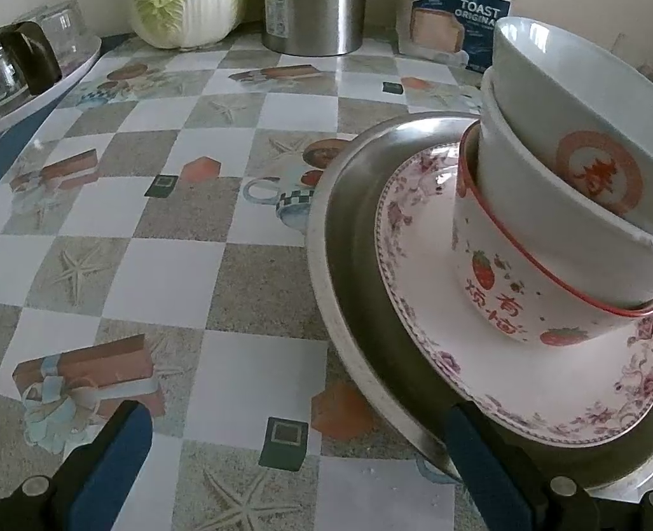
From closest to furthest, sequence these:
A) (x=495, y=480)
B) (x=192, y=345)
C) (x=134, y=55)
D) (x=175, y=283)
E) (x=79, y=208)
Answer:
(x=495, y=480)
(x=192, y=345)
(x=175, y=283)
(x=79, y=208)
(x=134, y=55)

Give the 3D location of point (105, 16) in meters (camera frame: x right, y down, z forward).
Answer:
(-0.337, -0.409, 0.456)

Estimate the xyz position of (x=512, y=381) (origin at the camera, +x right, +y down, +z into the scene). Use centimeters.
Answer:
(8.5, 5.1, 15.8)

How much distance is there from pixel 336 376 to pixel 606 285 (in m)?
0.135

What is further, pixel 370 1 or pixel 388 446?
pixel 370 1

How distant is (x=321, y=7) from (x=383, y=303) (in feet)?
1.239

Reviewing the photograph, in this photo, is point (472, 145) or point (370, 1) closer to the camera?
point (472, 145)

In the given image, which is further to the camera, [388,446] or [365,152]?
[365,152]

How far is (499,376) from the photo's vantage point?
0.159 meters

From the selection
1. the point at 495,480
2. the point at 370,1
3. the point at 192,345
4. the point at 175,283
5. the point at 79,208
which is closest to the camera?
the point at 495,480

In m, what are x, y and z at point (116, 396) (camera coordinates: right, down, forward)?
(-0.110, 0.068, 0.175)

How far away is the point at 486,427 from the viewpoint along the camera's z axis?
90mm

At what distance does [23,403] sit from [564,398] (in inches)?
11.39

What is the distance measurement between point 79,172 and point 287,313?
8.89 inches

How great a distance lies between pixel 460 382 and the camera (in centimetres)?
14.5

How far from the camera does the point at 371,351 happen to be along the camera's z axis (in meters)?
0.140

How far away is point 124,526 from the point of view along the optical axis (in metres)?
0.136

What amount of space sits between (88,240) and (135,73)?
26.8 cm

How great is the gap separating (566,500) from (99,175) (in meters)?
0.344

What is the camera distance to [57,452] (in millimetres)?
152

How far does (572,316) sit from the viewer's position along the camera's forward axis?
0.122 meters

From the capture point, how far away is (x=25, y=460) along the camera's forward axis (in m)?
0.145

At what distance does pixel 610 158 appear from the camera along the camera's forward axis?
0.079 meters
